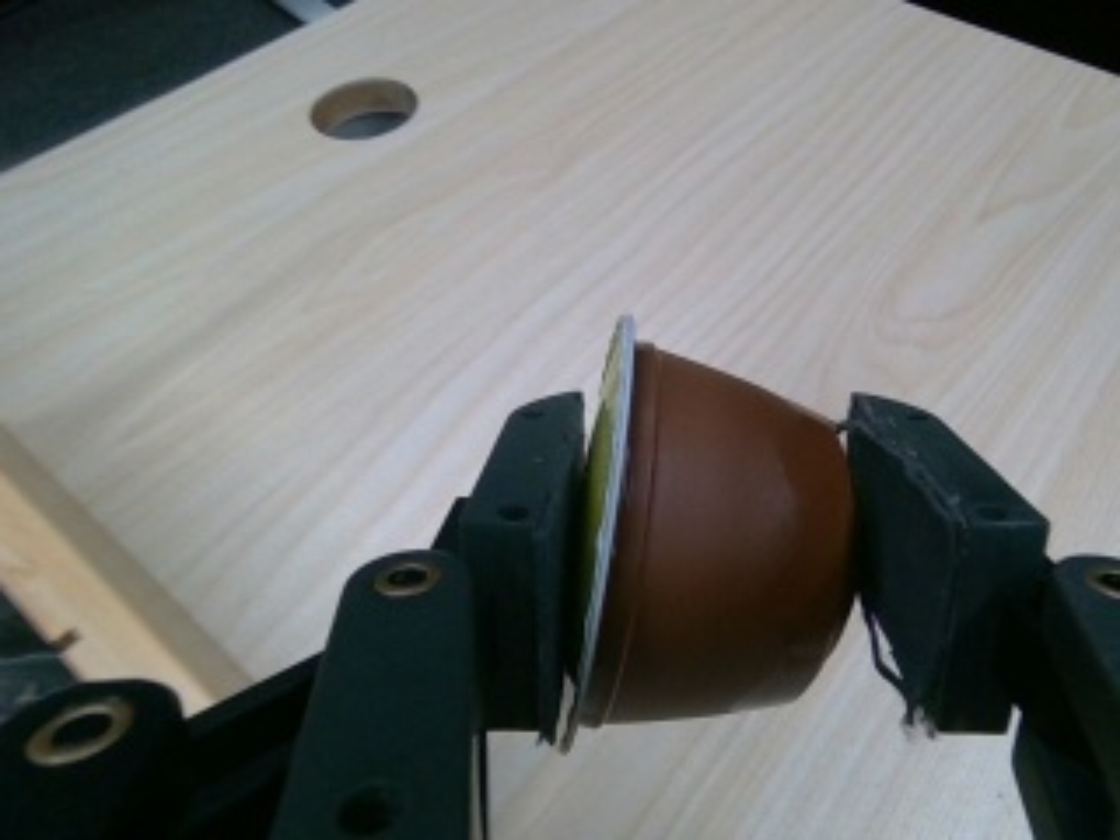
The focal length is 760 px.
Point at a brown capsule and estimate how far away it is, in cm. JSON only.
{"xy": [733, 540], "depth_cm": 8.7}
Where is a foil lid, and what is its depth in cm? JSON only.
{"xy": [610, 435], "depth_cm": 8.7}
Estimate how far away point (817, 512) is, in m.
0.09
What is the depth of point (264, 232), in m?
0.30
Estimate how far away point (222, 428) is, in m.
0.25
